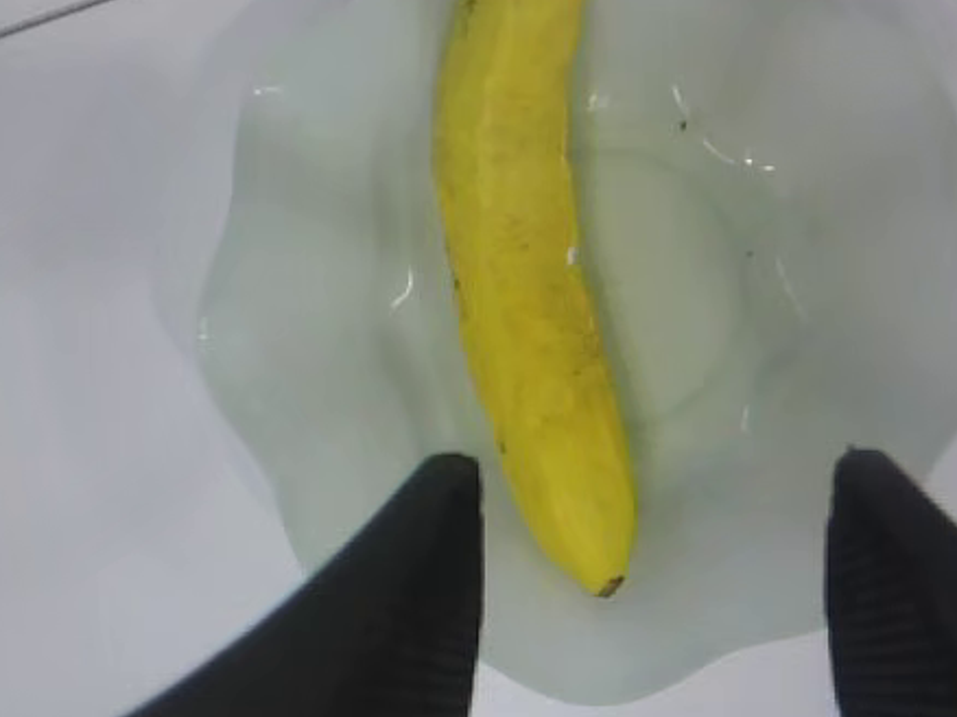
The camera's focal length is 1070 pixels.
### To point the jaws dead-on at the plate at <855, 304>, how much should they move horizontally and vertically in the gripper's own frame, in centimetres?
6.7 centimetres right and 6.7 centimetres down.

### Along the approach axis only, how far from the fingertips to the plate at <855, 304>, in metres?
0.211 metres.

